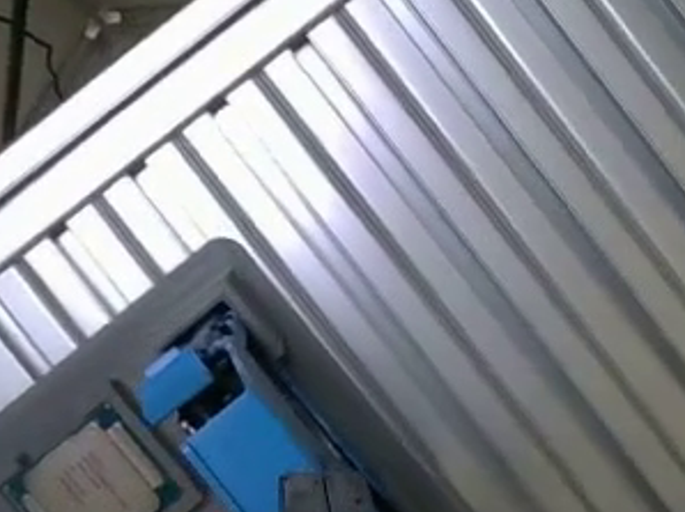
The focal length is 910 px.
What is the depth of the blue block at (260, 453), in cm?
20.3
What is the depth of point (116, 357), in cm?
35.5
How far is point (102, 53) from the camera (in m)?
1.153
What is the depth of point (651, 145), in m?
0.354
